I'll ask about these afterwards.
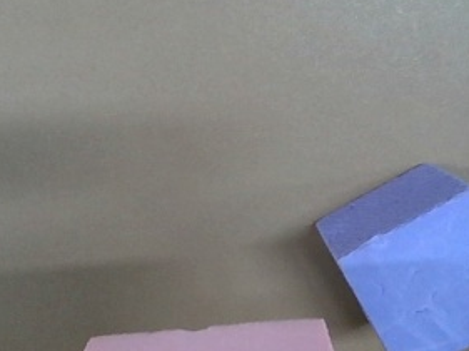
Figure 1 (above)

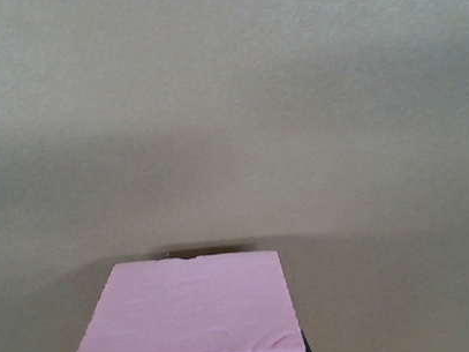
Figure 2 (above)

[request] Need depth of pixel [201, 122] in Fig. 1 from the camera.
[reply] 28.9 cm
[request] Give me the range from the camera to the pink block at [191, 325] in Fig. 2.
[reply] 12.2 cm
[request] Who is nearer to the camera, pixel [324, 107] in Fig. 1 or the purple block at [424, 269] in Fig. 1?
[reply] The purple block at [424, 269] in Fig. 1
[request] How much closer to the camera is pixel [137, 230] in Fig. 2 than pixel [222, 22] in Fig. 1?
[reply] 9.5 cm
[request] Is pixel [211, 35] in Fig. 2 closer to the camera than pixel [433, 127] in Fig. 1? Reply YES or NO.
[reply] YES
